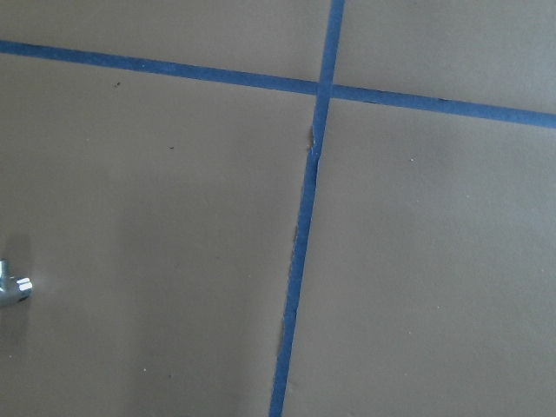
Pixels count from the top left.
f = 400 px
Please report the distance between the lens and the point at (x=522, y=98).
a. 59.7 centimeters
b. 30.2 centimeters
b. 30.2 centimeters
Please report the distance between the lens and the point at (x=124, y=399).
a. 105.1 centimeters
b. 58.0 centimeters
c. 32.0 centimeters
c. 32.0 centimeters
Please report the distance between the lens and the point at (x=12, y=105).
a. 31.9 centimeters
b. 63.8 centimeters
a. 31.9 centimeters
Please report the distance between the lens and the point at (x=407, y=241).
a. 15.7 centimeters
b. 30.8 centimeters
b. 30.8 centimeters
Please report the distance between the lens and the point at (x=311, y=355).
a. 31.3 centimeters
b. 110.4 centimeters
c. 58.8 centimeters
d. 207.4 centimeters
a. 31.3 centimeters
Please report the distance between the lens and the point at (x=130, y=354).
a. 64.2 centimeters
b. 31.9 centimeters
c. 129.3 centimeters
b. 31.9 centimeters
